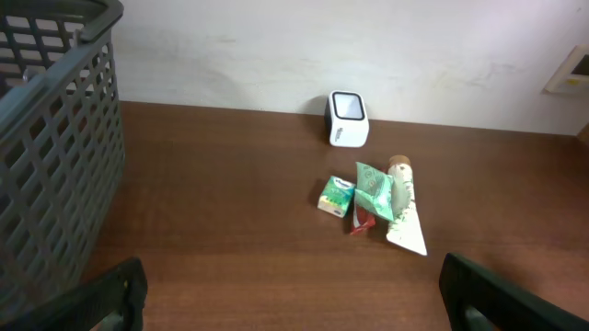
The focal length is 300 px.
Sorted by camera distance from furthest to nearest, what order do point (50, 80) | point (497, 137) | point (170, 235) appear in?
point (497, 137) > point (170, 235) > point (50, 80)

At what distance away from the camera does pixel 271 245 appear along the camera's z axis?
48.1 cm

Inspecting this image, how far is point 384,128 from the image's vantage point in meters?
0.812

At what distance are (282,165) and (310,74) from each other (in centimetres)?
25.5

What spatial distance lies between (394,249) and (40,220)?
18.89 inches

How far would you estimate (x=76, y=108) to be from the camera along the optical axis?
33.6cm

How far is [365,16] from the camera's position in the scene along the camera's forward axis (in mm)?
656

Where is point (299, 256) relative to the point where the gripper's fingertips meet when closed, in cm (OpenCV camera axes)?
(0.8, 10.9, 37.9)

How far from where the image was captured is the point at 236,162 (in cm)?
61.9

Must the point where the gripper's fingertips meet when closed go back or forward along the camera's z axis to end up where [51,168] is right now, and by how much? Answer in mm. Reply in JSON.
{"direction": "forward", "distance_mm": 197}

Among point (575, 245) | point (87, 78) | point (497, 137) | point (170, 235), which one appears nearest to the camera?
point (87, 78)

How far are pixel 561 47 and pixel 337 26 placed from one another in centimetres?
59.1

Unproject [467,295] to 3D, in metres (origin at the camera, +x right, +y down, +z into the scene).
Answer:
(0.044, 0.033, 0.076)

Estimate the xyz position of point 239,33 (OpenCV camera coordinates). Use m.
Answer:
(-0.121, -0.292, 0.655)

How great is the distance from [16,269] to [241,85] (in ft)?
1.892

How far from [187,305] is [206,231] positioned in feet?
0.395

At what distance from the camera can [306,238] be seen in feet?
1.650

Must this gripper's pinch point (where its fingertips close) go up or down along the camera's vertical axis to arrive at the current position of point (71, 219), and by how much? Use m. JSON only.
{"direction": "down", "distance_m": 0.026}

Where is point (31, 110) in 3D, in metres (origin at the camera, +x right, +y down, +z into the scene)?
(-0.209, -0.044, 0.234)

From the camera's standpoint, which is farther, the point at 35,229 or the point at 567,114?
the point at 567,114

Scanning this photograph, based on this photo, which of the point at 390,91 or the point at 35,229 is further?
the point at 390,91

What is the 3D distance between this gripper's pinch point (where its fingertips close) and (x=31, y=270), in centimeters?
29.6

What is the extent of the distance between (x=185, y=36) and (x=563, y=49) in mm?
930

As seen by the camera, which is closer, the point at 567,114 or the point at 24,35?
the point at 24,35

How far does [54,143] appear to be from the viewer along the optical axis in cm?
28.4

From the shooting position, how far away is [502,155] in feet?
2.626

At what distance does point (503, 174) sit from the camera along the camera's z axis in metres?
0.737
